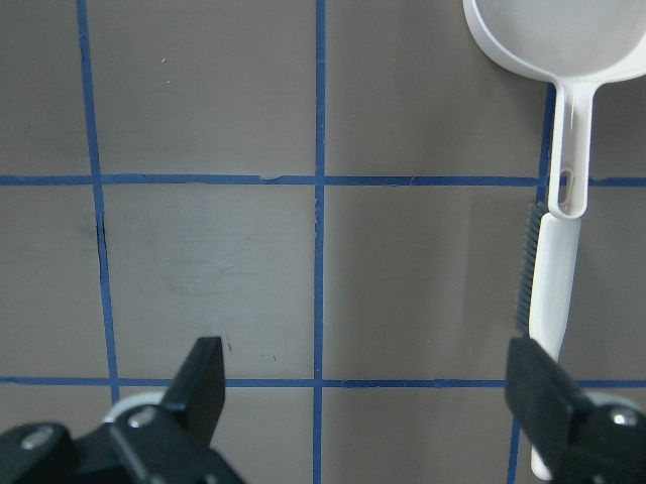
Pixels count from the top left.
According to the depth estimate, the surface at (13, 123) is 49.3 cm from the camera.
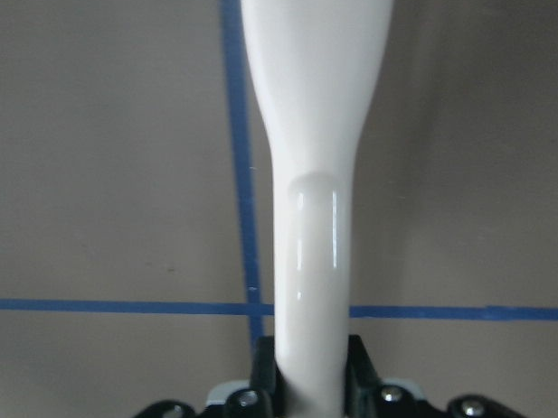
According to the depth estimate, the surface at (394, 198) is 22.2 cm from the camera.
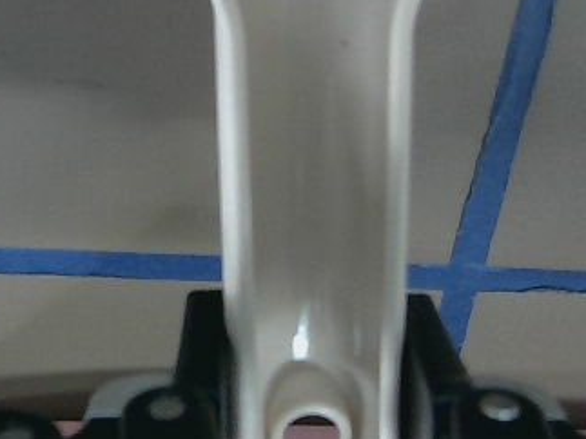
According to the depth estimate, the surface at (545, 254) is 24.3 cm from the camera.
